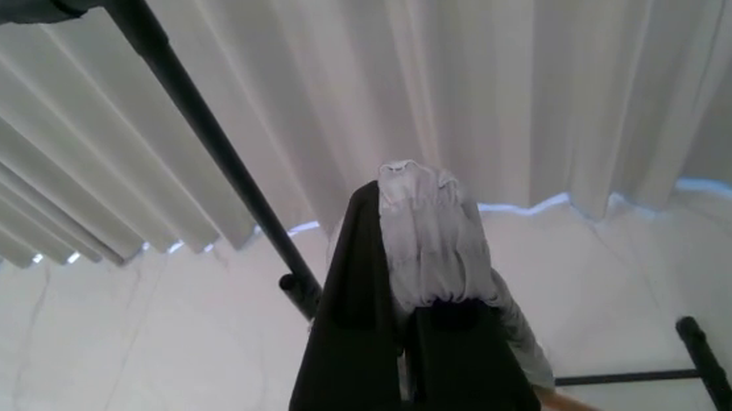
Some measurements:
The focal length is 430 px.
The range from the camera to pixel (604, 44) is 96.0 centimetres.
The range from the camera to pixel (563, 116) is 112.6 centimetres.
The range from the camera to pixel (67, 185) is 135.6 centimetres.
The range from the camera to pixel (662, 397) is 101.2 centimetres.
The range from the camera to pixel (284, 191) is 141.0 centimetres.
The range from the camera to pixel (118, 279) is 161.4 centimetres.
